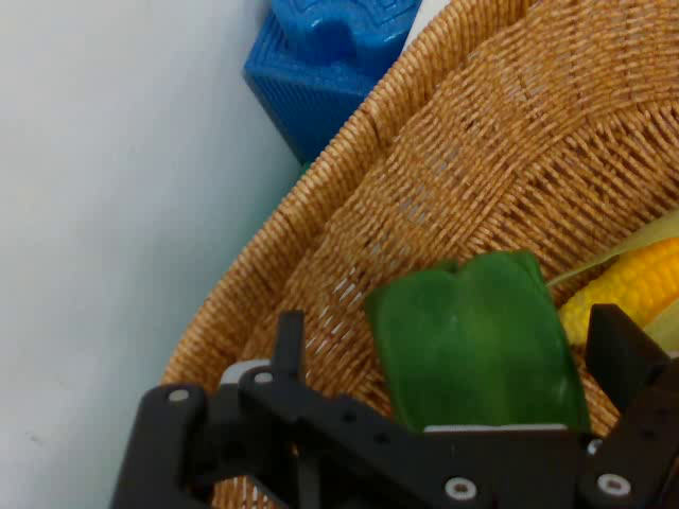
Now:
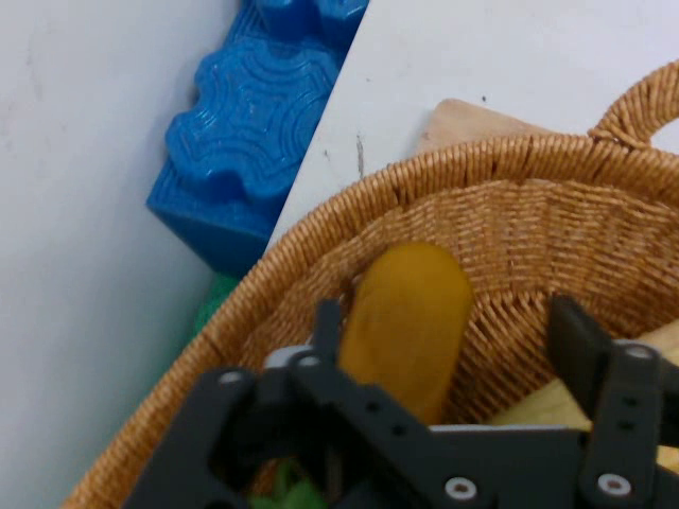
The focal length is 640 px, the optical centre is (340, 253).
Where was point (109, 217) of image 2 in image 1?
[209, 79]
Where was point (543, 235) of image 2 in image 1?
out of view
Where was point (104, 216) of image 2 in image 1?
[205, 77]
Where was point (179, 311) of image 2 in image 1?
[269, 197]
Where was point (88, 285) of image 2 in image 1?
[189, 150]
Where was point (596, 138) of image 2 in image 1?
out of view
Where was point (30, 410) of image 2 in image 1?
[136, 272]
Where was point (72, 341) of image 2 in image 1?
[174, 208]
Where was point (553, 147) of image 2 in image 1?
out of view
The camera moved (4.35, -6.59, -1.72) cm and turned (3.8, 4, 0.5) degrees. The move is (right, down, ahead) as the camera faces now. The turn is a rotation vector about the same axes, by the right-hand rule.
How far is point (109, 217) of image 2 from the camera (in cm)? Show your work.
Match in image 1: (209, 79)
Lens distortion: small
Without the rotation = (209, 79) rotated by (-3.8, -4, -0.5) degrees = (163, 123)
Parallax in y = 123 - 217 = -94 px
Pixels from centre = 123 - 253 = -130 px
Depth = (focal length * move down - pixels from centre * move ahead) / parallax = (640 * (-6.59) - (-130) * (-1.72)) / (-94) = (-4217.6 - 223.6) / (-94) = -4441.2 / (-94) = 47.2 cm
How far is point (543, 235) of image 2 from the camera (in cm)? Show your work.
Match in image 1: out of view, so can't triangulate
Estimated depth ~ 29.0 cm
